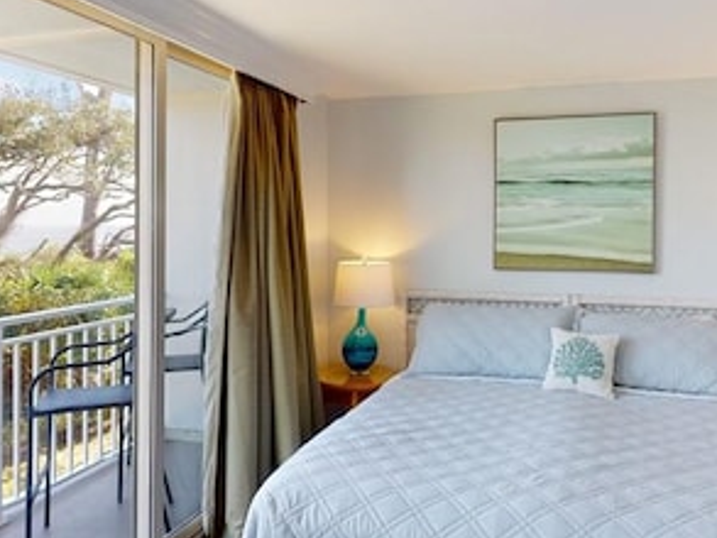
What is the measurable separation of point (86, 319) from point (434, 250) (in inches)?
73.2

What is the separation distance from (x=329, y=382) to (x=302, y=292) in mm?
560

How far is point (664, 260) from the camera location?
10.2ft

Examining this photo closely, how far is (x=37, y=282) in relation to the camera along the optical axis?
2569mm

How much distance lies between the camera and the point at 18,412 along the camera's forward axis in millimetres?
2903

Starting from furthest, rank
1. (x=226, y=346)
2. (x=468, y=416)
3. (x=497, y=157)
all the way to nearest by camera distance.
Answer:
(x=497, y=157) → (x=226, y=346) → (x=468, y=416)

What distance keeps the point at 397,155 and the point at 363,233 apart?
0.54m

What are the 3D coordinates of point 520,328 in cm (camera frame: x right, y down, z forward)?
(86, 30, 303)

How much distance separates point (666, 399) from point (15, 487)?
2.94 metres

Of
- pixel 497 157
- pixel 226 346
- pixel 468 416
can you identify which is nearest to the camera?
pixel 468 416

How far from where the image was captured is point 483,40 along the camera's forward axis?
8.31 feet

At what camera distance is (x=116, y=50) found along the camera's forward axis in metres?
2.41

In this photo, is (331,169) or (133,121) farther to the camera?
(331,169)

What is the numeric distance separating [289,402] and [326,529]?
1260 mm

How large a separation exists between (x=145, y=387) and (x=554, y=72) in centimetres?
246

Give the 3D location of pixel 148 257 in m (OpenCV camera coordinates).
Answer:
(-0.80, -0.06, 2.45)

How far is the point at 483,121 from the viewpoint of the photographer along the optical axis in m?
3.43

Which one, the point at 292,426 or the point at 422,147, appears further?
the point at 422,147

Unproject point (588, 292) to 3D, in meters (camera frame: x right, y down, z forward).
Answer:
(1.33, 0.12, 3.27)

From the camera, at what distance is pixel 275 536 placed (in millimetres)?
1759

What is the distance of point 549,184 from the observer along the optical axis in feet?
10.8

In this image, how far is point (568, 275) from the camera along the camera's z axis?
330 cm
